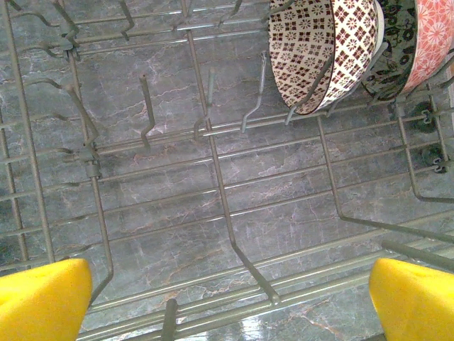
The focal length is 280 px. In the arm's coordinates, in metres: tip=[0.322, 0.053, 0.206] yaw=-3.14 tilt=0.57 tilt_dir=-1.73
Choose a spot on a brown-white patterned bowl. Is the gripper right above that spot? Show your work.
Brown-white patterned bowl: at (313, 30)
Spot straight below the gripper: (210, 222)
Gap right in the picture ≈ 0.093 m
Gap up in the picture ≈ 0.182 m
Picture right, in the arm's axes = (cos(yaw), sin(yaw)) = (cos(-3.14), sin(-3.14)) = (-1.000, -0.002)
Picture up, in the arm's axes = (-sin(yaw), cos(yaw)) = (0.002, -1.000)
Move = gap right × picture right + gap up × picture up = 0.093 × (-1.000, -0.002) + 0.182 × (0.002, -1.000) = (-0.093, -0.182) m
New position = tip + move = (0.322, 0.053) + (-0.093, -0.182) = (0.229, -0.129) m
Length of the move = √((-0.093)² + (-0.182)²) = 0.204 m
Lined up (within 0.02 m)? 0.204 ≥ 0.02, so no
